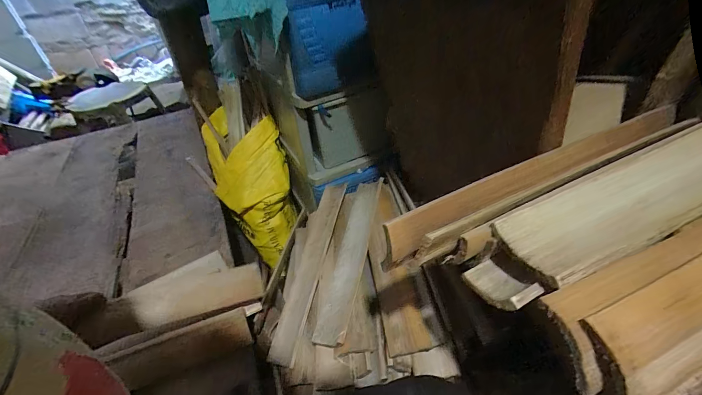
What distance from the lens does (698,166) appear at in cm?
29.4

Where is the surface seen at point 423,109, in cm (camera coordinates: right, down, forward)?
(17.0, -20.5, 72.6)

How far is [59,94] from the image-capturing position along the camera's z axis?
1793mm

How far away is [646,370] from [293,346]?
0.54 metres

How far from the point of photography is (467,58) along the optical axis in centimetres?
59.8

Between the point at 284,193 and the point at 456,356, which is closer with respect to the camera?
the point at 456,356

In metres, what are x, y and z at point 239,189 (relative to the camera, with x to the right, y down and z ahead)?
(-0.326, -0.023, 0.912)

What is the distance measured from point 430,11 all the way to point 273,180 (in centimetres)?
59.2

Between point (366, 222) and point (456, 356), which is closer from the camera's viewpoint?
point (456, 356)

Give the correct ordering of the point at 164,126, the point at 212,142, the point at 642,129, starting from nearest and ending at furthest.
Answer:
the point at 642,129, the point at 212,142, the point at 164,126

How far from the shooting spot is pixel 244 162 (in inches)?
34.77

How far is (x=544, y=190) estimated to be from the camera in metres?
0.31

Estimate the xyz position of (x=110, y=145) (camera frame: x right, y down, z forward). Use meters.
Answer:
(-0.983, -0.212, 1.268)

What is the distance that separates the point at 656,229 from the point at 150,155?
1.44 m

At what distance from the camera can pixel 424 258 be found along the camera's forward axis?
10.97 inches

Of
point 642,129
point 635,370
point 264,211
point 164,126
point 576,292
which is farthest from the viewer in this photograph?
point 164,126

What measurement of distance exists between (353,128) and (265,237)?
418 mm

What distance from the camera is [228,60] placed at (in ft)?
3.41

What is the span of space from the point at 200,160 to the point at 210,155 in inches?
4.73

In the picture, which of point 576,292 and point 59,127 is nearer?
point 576,292

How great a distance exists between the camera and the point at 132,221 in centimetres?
92.5

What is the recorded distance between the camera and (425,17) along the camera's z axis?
44.5 cm

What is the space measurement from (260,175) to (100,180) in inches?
28.23
